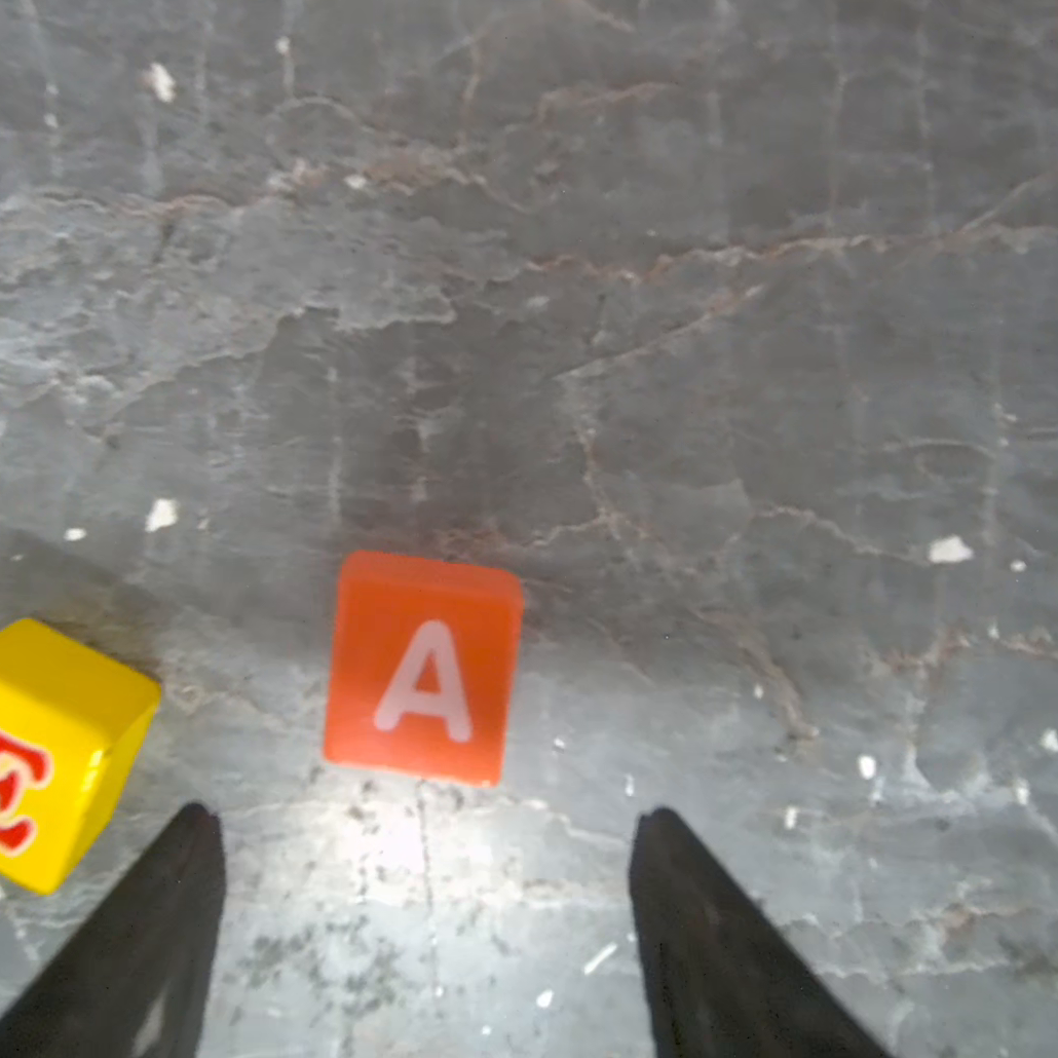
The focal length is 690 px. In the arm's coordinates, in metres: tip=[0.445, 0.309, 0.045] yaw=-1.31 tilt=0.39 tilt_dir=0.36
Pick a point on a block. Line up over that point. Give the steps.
Block: pixel (426, 668)
Where the gripper would land: (445, 792)
Offset right in the picture ≈ -0.003 m
Offset up in the picture ≈ 0.018 m
Picture right, in the arm's axes = (cos(yaw), sin(yaw)) = (cos(-1.31), sin(-1.31)) = (0.258, -0.966)
Picture up, in the arm's axes = (-sin(yaw), cos(yaw)) = (0.966, 0.258)
Move = offset right · picture right + offset up · picture up = -0.003 · (0.258, -0.966) + 0.018 · (0.966, 0.258) = (0.017, 0.008) m
Target = tip + move = (0.445, 0.309) + (0.017, 0.008) = (0.462, 0.317) m
Length of the move = √(0.017² + 0.008²) = 0.019 m
Already lined up (within 0.02 m)? 0.019 < 0.02, so yes
